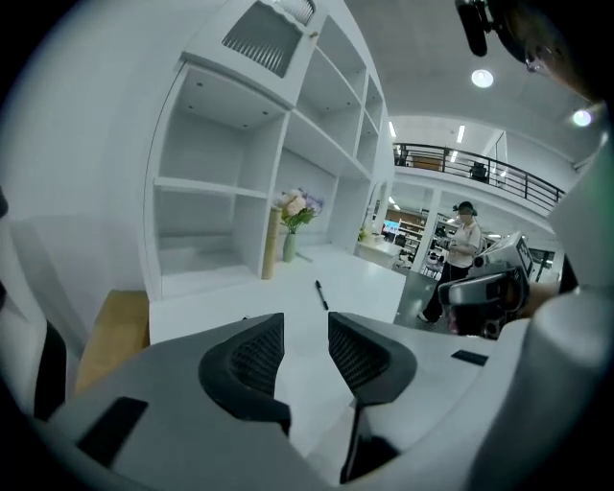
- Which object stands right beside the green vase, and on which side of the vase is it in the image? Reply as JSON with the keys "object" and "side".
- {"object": "tan upright cylinder", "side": "left"}
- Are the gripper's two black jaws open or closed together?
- The two jaws are open, with a gap between them.
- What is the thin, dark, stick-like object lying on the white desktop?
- a pen
- Relative to the camera, is point <218, 311> farther off than the pen at <321, 296>? Answer yes or no.
- no
